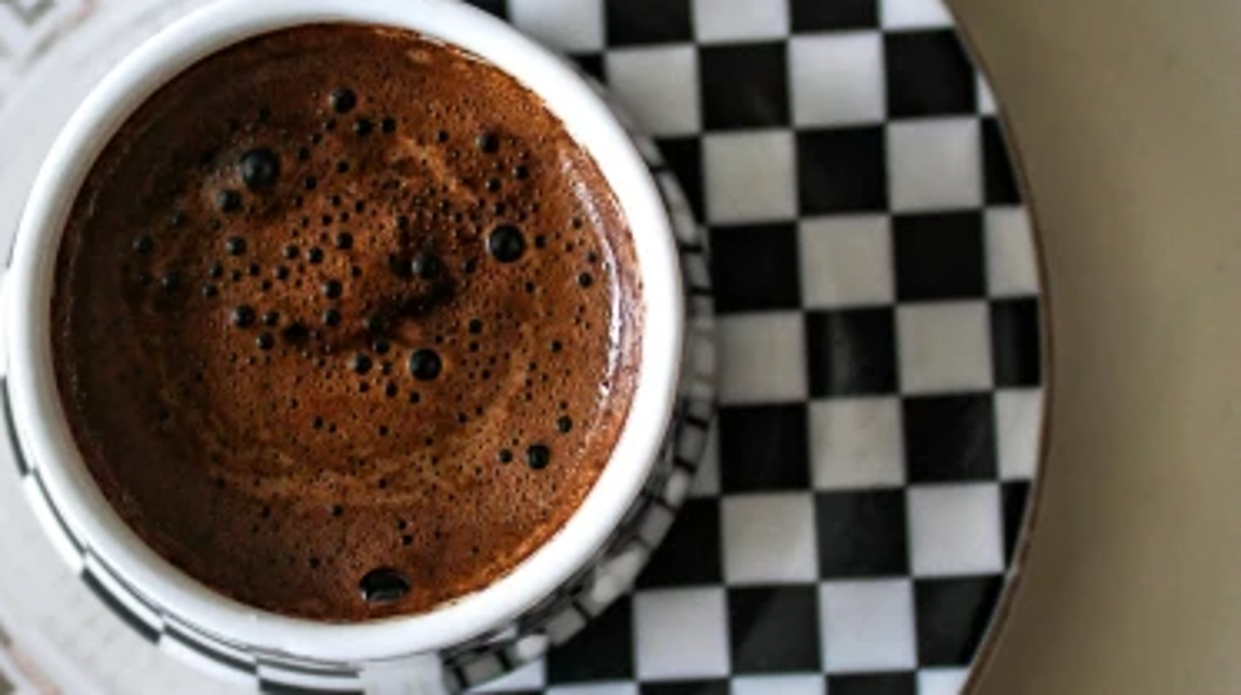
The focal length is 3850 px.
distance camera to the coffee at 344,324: 33.1 cm
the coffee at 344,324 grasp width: 5.0 cm
